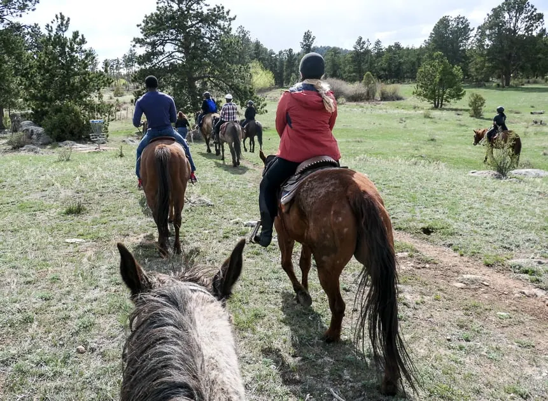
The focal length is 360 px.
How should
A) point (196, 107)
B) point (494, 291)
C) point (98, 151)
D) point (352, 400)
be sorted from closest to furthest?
1. point (352, 400)
2. point (494, 291)
3. point (98, 151)
4. point (196, 107)

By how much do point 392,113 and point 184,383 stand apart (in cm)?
4096

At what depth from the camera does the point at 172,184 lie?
591 centimetres

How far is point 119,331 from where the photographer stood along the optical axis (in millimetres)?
3777

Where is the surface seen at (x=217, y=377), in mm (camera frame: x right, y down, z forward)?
(-202, 636, 1285)

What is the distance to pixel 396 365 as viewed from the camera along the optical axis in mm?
2990

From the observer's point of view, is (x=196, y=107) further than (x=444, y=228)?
Yes

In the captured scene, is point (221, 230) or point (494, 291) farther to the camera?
point (221, 230)

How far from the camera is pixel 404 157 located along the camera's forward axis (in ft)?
56.4

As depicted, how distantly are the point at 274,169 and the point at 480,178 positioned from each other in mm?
10219

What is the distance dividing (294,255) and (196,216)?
2684mm

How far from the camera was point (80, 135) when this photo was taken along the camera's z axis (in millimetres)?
19125

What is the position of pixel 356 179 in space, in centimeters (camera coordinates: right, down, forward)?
(81, -21, 349)

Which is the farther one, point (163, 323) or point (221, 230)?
point (221, 230)

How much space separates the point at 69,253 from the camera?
19.0ft

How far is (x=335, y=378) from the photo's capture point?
332cm

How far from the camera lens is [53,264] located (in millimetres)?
5316

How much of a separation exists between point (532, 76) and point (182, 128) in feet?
244

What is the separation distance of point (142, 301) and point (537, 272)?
232 inches

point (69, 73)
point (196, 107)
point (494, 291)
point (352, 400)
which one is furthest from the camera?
point (196, 107)

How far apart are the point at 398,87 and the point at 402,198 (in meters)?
50.9

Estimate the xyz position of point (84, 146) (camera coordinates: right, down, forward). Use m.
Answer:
(-9.31, -2.67, 17.52)

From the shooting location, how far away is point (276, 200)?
4.55 metres
